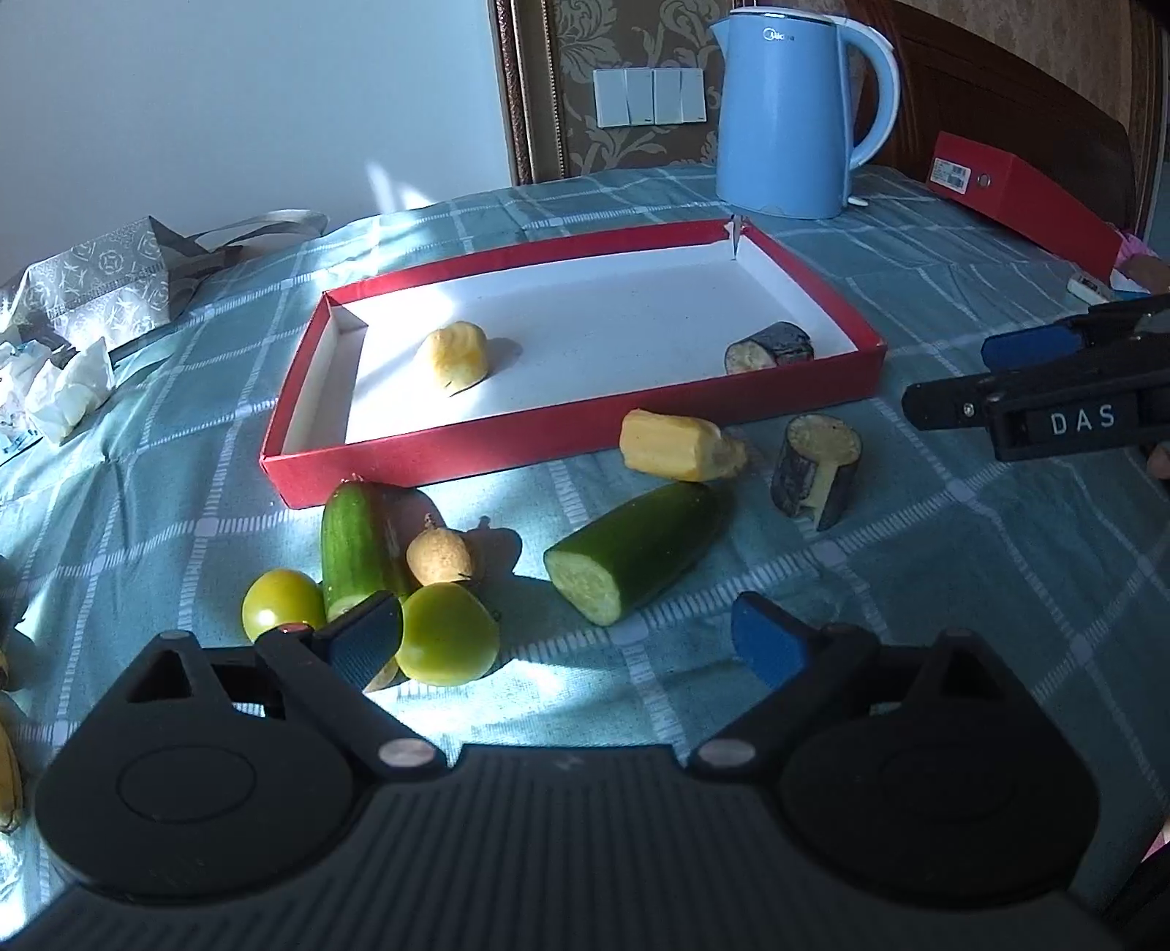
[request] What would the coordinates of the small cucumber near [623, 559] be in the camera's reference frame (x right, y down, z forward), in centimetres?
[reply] [1.8, 3.1, 17.4]
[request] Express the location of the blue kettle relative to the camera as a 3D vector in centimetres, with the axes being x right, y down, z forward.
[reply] [22.4, -31.2, 46.2]
